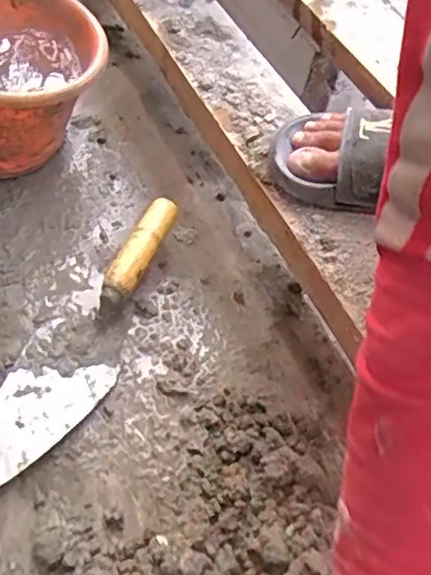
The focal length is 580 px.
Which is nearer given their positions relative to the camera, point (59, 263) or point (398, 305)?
point (398, 305)

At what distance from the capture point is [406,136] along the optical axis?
239 millimetres

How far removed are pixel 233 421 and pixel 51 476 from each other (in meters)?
0.17

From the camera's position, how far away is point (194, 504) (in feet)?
1.75

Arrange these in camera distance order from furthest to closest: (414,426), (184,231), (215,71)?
(184,231), (215,71), (414,426)

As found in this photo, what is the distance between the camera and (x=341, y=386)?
633mm

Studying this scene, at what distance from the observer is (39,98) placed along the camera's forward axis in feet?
1.81

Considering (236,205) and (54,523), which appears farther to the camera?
(236,205)

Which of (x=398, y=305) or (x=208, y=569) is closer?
(x=398, y=305)

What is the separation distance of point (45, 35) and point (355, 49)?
14.64 inches

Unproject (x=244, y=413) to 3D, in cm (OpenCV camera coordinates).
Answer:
(2.6, 11.6, 58.2)

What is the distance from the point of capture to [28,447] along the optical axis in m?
0.51

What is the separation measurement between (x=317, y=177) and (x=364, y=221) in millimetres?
56

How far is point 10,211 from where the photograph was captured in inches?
25.32

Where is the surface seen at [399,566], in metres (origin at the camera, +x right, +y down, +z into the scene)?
(0.074, 0.112, 0.265)

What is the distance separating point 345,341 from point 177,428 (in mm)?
175

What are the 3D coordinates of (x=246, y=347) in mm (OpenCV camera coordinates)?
(31, 60, 624)

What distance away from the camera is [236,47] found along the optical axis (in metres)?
0.63

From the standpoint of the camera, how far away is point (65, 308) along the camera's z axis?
60.0 centimetres

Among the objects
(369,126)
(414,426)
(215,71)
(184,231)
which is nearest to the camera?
(414,426)

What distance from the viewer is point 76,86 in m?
0.56

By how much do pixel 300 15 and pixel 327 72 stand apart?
94.9cm

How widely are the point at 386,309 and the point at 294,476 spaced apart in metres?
0.31
